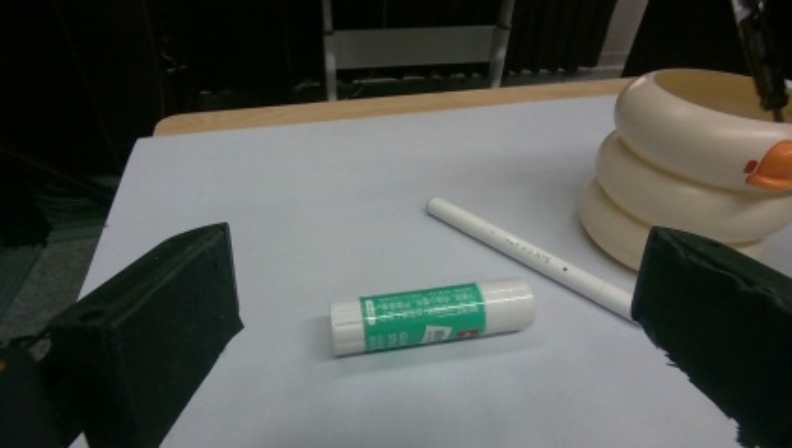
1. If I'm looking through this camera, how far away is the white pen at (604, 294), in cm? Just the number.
21.6
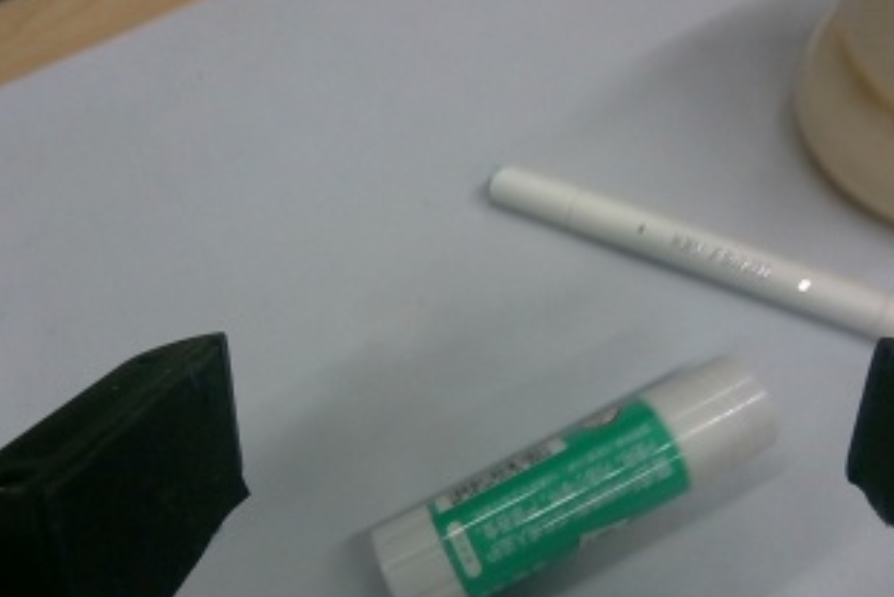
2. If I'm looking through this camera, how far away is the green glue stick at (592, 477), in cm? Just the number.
14.0
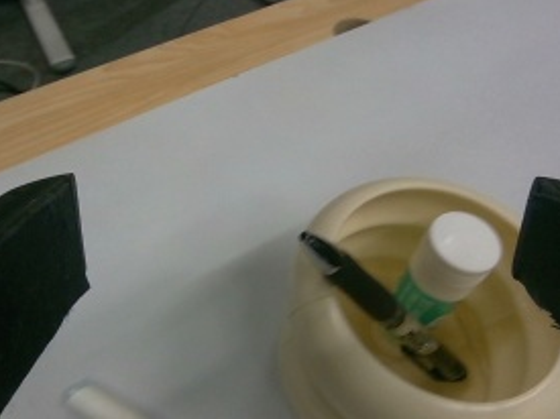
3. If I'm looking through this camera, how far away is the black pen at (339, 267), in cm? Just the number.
13.8
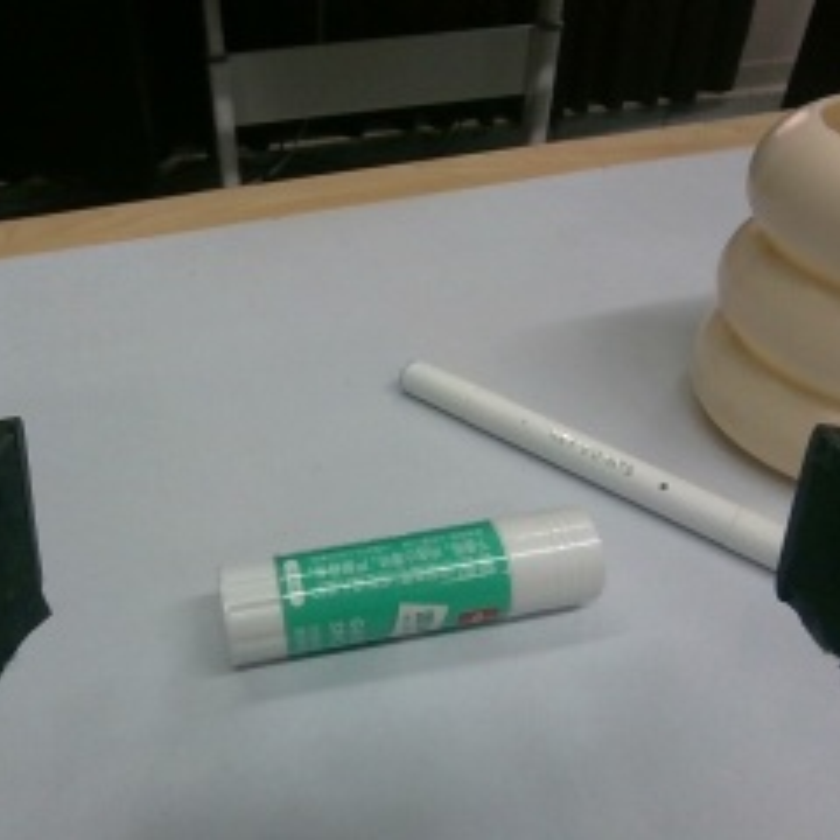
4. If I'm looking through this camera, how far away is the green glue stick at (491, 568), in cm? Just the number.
18.8
